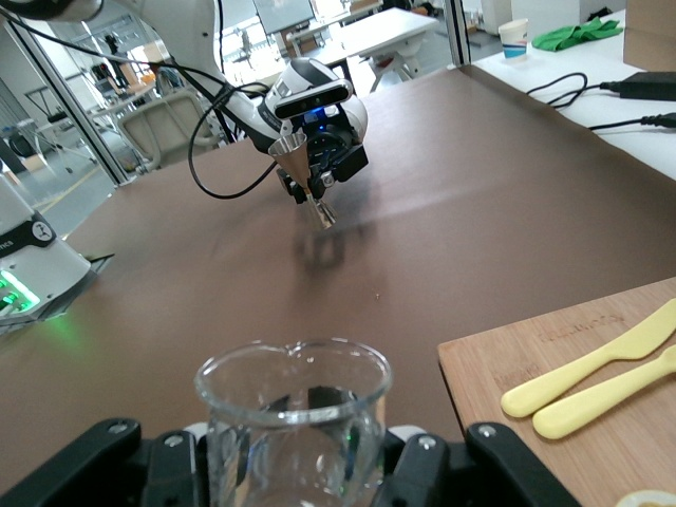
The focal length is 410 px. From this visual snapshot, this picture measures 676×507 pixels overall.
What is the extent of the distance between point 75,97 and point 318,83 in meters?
1.038

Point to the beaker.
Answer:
(293, 416)

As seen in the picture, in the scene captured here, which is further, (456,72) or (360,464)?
(456,72)

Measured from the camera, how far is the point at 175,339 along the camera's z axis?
54.8 centimetres

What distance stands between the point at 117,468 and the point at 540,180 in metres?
0.606

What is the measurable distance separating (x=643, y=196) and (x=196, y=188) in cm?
94.5

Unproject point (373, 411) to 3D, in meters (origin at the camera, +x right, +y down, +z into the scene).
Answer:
(0.008, 0.040, 0.103)

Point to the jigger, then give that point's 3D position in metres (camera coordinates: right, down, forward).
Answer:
(299, 165), at (-0.048, -0.105, 0.478)

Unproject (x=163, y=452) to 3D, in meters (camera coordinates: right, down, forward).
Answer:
(-0.046, 0.051, 0.104)

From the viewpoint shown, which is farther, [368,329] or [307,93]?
[307,93]

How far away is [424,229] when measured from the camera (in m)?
0.569

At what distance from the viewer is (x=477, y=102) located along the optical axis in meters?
0.909

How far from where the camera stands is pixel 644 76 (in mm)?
692

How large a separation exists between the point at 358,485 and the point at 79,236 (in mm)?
1190

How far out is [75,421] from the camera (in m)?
0.476

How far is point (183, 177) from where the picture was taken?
119.6 cm

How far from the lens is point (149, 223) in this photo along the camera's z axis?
966 millimetres

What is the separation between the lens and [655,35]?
28.35 inches

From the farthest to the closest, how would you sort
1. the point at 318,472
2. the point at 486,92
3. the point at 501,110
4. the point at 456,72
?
the point at 456,72 → the point at 486,92 → the point at 501,110 → the point at 318,472
